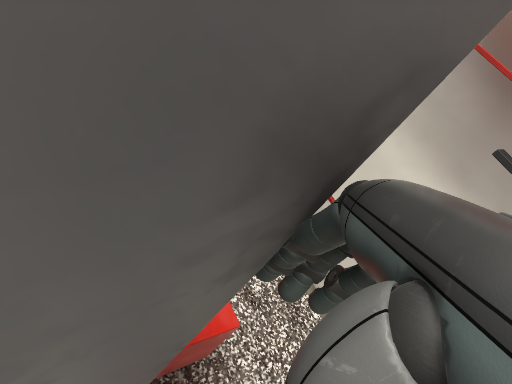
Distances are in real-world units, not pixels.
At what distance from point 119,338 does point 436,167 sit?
5.436 ft

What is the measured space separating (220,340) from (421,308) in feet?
1.79

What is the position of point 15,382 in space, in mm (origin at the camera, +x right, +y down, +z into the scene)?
(-108, 85, 172)

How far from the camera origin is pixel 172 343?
0.827ft

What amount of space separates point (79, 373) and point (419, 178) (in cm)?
168.2

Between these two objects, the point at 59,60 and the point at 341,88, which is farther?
the point at 341,88

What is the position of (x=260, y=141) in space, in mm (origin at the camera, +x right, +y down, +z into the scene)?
(1, -14, 108)

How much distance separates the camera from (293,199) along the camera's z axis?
15.2 cm

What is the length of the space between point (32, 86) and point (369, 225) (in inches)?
3.55

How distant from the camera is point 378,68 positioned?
0.11 m

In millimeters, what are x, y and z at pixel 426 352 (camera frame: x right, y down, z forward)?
(34, 32, 76)

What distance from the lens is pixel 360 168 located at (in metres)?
1.89

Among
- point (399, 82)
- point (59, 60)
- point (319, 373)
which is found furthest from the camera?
point (399, 82)

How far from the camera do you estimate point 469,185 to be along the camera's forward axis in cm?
152.2

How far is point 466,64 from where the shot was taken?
1.50 meters

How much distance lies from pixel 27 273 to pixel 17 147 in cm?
5.0

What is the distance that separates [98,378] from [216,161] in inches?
7.80

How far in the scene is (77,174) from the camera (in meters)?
0.08

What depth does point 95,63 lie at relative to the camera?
65 millimetres

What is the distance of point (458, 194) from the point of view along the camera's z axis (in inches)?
61.24

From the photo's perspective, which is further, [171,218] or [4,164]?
[171,218]

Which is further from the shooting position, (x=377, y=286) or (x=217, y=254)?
(x=217, y=254)

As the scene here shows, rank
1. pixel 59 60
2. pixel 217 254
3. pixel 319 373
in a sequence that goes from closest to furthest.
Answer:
pixel 59 60 → pixel 319 373 → pixel 217 254
